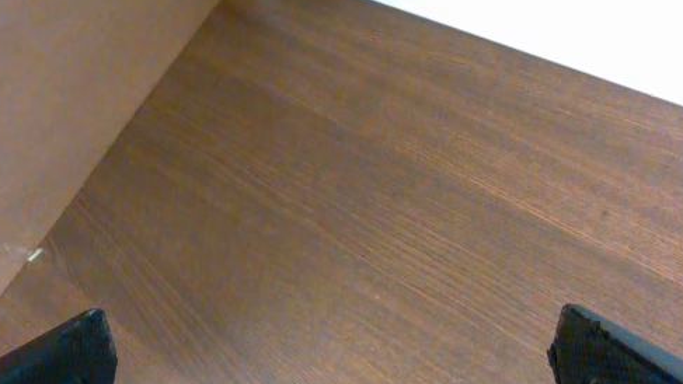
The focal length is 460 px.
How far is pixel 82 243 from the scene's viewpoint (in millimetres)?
490

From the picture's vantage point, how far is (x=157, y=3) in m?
0.491

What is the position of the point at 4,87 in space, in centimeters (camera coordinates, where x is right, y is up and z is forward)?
(-30.1, 9.3, 39.7)

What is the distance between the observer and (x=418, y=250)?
408 millimetres

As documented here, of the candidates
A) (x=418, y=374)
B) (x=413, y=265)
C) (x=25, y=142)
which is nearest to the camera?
(x=418, y=374)

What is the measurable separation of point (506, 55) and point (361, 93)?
0.152 metres

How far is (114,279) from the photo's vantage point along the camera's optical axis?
0.467 m

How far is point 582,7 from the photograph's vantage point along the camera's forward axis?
1.209ft

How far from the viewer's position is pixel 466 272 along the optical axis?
39.3 cm

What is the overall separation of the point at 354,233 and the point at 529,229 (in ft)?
0.504

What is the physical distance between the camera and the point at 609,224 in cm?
38.1

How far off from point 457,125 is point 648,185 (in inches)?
6.62

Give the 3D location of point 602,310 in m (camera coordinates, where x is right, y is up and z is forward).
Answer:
(0.205, -0.093, 0.362)

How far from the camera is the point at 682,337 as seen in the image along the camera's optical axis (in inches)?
13.56

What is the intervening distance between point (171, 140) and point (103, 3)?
0.154 metres

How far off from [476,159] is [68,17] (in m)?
0.405

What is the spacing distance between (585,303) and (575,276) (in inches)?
0.85

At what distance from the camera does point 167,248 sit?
18.30 inches

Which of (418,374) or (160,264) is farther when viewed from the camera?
(160,264)

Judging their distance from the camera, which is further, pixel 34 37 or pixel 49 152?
pixel 49 152

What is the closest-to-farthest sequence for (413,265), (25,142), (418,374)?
1. (418,374)
2. (413,265)
3. (25,142)

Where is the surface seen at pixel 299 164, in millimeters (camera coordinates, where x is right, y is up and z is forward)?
(-43, 28, 464)
